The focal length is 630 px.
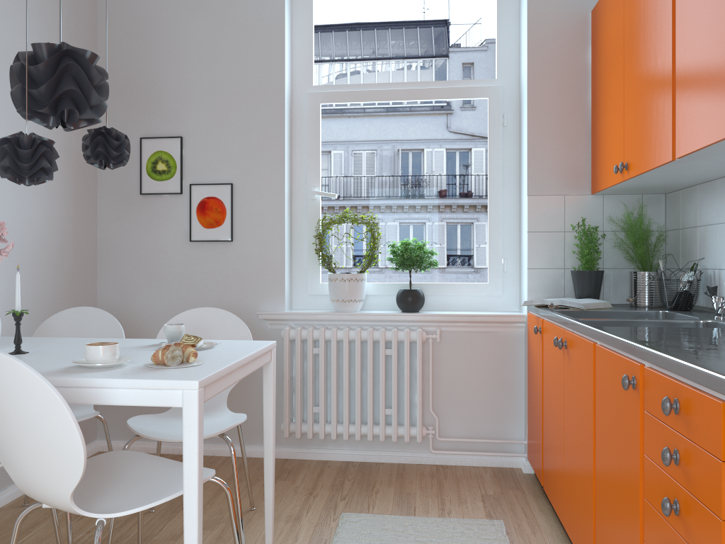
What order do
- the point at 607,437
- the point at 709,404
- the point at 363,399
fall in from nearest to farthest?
the point at 709,404 → the point at 607,437 → the point at 363,399

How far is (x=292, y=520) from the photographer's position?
2.60 metres

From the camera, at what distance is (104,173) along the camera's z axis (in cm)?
359

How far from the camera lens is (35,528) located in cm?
253

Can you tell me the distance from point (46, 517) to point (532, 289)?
97.2 inches

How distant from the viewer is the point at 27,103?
1.89 meters

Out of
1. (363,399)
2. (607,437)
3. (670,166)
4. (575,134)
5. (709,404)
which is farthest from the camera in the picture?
(363,399)

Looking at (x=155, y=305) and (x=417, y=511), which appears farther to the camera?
(x=155, y=305)

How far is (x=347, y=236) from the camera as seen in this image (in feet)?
11.7

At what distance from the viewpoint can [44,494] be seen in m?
1.52

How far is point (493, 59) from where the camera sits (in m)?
3.51

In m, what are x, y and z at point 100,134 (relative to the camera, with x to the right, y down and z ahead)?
(-0.89, -0.47, 2.29)

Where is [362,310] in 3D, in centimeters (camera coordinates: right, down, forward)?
(10, 25, 351)

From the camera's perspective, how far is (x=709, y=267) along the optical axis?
264 centimetres

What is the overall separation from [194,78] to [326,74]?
0.75 metres

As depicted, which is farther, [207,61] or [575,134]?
[207,61]

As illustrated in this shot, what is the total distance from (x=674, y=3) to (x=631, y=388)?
1369 millimetres

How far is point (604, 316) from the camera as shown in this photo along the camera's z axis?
2.70 metres

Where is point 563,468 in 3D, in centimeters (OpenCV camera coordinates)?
(83, 77, 236)

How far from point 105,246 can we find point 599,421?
2.78 m

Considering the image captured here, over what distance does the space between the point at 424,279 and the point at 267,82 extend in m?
1.40

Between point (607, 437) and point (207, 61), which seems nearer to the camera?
point (607, 437)

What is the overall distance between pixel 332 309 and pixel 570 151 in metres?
1.52
